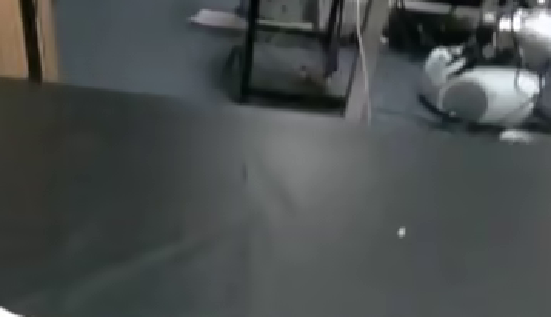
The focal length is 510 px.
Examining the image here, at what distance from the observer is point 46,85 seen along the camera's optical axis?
1.681 ft

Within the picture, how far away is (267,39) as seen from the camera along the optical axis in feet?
10.976

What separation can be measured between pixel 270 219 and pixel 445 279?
0.423 feet

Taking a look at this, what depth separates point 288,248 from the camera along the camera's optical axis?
34.8 cm

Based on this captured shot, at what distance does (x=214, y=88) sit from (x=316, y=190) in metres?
2.260

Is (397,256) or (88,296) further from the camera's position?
(397,256)

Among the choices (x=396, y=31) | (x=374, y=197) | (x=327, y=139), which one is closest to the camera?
(x=374, y=197)

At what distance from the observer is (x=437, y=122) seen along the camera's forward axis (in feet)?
8.576

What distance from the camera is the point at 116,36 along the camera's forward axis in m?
3.063

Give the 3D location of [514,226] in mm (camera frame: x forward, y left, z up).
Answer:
(410, -190, -55)

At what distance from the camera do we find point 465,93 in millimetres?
2550

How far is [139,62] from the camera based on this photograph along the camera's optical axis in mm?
2786

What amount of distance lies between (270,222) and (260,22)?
10.287ft

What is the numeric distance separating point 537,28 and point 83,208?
4.267 ft

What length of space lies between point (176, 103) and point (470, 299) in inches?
12.88

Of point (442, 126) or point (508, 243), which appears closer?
point (508, 243)

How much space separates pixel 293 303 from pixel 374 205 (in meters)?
0.135

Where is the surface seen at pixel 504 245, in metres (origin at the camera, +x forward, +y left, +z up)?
(0.387, -0.172, -0.066)

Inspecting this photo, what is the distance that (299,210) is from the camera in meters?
0.390

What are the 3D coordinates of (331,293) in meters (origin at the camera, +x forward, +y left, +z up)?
(0.317, -0.035, -0.086)

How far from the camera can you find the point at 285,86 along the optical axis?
272.1cm

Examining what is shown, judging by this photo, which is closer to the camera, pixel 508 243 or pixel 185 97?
pixel 508 243

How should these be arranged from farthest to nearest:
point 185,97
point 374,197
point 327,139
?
point 185,97
point 327,139
point 374,197
